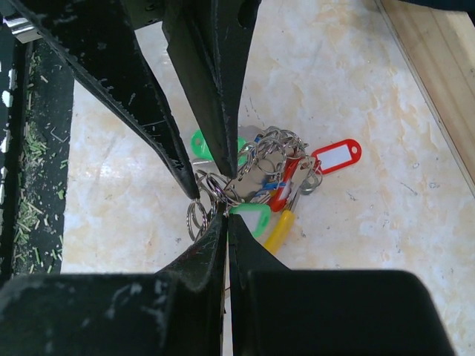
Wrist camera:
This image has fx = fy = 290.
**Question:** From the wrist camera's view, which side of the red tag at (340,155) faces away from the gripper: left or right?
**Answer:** right

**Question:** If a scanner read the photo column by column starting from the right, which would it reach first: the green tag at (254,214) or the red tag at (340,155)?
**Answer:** the red tag

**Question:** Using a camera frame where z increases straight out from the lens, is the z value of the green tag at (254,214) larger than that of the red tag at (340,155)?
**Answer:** no

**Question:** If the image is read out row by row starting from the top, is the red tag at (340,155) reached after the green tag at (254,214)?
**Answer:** no

